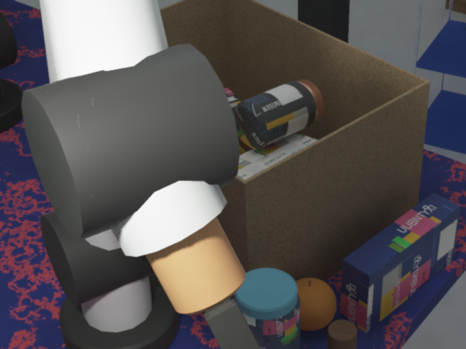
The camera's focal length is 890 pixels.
- Is the jar at (271, 307) out past 500 mm from the camera?
- yep
- Is the box at (398, 261) out past 2000 mm from the camera?
- nope
- Is the spot at (194, 113) out past 300 mm from the camera?
- yep
- Is the spot at (95, 105) out past 1000 mm from the camera?
- nope
- Is the spot at (52, 214) out past 550 mm from the camera?
- yep
- Is the spot at (153, 307) out past 620 mm from the camera?
- yep
- i need the depth for the spot at (463, 278)
- 2217 mm
- Estimate the distance from the camera to the spot at (453, 106).
- 2838 mm
